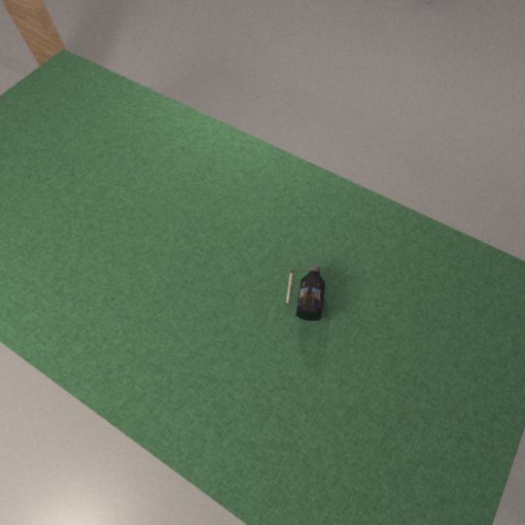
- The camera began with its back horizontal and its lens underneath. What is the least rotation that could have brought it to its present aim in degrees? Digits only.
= 29
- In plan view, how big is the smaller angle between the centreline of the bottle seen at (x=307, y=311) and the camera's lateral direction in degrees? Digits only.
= 80
